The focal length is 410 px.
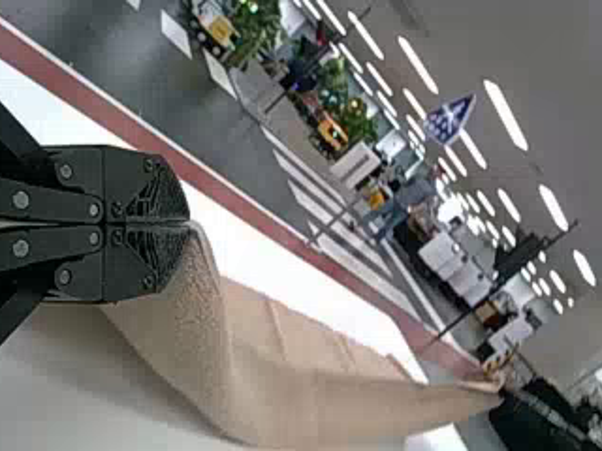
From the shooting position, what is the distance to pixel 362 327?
2.908ft

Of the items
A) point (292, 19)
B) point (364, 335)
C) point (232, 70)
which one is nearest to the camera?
point (364, 335)

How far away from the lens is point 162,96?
3.860 metres

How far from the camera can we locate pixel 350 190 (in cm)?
839.1

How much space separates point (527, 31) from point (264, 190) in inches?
108.98

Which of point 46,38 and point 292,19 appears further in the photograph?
point 292,19

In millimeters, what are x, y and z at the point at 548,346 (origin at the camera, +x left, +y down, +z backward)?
(-3764, 1848, -5939)

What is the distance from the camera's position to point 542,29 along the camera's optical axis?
3.030 meters

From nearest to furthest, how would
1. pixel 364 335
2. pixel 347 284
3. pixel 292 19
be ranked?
pixel 364 335 → pixel 347 284 → pixel 292 19

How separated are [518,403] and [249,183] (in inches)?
138.30

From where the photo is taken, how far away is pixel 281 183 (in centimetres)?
509.1

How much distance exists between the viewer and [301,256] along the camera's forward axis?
3.652 meters

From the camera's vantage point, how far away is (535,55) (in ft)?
11.094

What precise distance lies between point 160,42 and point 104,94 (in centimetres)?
314.3

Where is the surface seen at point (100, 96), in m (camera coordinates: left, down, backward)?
(1.331, -0.861, -2.783)

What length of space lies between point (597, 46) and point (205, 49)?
7347 mm

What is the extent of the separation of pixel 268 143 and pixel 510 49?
11.577 ft

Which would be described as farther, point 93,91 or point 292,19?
point 292,19

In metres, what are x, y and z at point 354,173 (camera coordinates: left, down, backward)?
(-1.101, -1.052, -8.232)

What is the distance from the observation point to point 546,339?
19.654ft

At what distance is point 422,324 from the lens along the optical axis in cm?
547.5

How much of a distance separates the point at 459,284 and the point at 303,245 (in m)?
6.117

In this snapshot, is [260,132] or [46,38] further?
[260,132]
